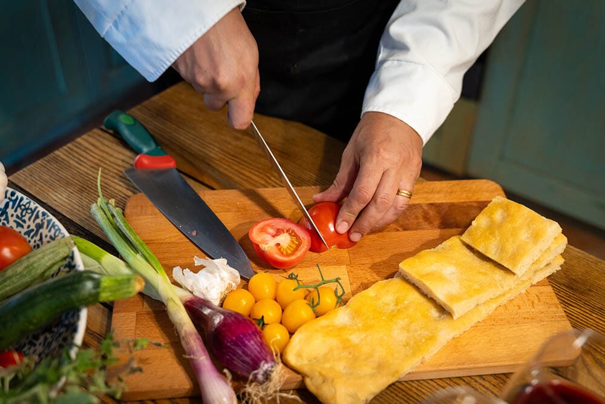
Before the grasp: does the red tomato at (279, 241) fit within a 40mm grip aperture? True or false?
false
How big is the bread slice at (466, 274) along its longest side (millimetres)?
~167mm
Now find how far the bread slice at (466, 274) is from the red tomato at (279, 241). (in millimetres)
~210mm
